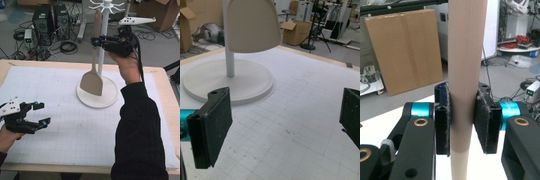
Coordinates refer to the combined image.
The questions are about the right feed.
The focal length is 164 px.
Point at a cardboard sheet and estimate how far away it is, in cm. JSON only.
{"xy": [404, 48], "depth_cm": 187.8}
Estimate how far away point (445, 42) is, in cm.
235.3
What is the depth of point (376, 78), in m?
2.26
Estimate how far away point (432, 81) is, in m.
2.23
